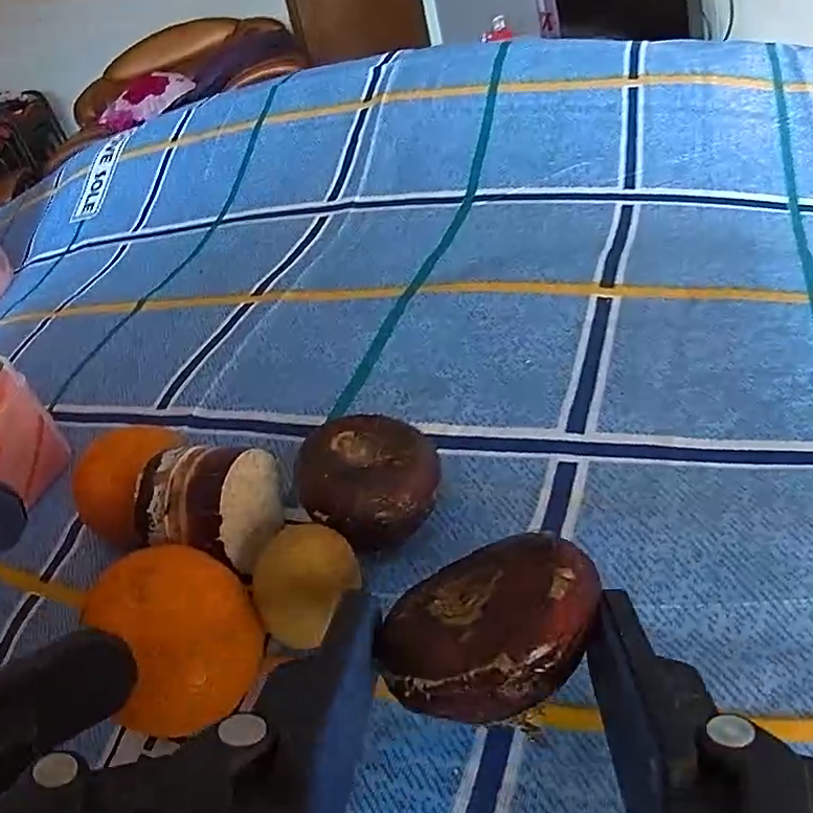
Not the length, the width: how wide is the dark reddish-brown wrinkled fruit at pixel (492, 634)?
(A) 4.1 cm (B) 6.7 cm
A
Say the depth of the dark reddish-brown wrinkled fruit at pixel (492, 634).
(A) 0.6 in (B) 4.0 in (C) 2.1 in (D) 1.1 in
B
